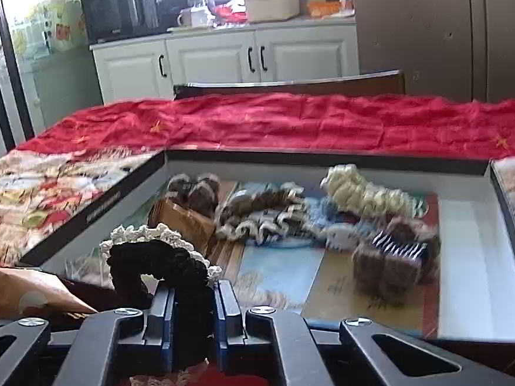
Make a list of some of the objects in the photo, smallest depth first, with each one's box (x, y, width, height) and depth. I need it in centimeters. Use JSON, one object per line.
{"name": "wooden chair", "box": [174, 70, 231, 30], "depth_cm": 68.8}
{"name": "white cabinet", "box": [255, 25, 104, 56], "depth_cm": 170.9}
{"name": "white cabinet", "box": [167, 30, 93, 54], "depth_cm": 191.3}
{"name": "white cabinet", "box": [93, 39, 80, 64], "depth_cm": 210.8}

